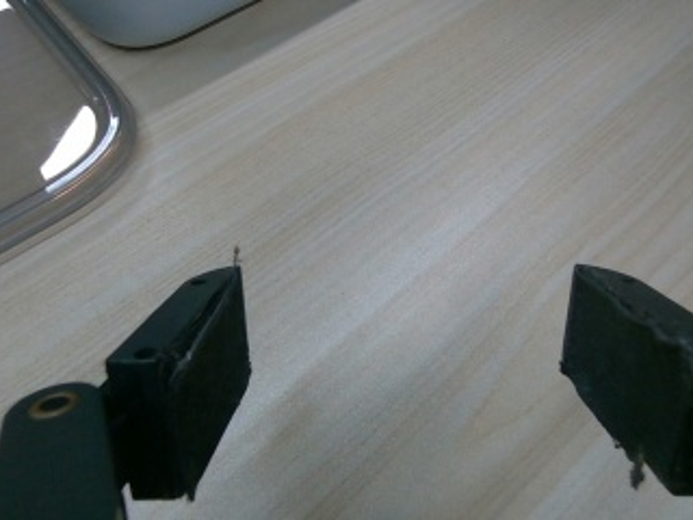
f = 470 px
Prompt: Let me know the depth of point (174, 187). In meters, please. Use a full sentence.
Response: Point (174, 187) is at a depth of 0.166 meters.

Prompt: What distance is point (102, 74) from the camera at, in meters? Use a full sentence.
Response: From the lens, point (102, 74) is about 0.192 meters away.

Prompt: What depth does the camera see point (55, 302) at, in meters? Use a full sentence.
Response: From where the picture was taken, point (55, 302) is about 0.145 meters away.

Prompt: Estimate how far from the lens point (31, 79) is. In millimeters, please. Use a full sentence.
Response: In this image, the depth of point (31, 79) is roughly 194 millimeters.

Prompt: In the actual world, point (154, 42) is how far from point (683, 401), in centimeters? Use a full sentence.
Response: Between point (154, 42) and point (683, 401), the distance is 21.7 centimeters.

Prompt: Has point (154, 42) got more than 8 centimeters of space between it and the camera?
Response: yes

